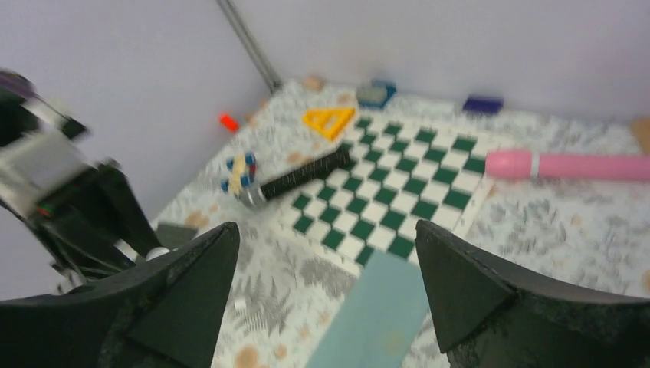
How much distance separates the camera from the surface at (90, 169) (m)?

0.281m

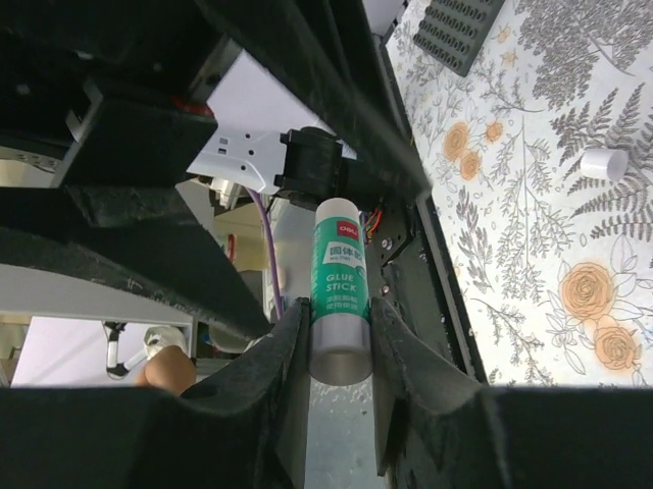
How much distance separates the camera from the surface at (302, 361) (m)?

0.111m

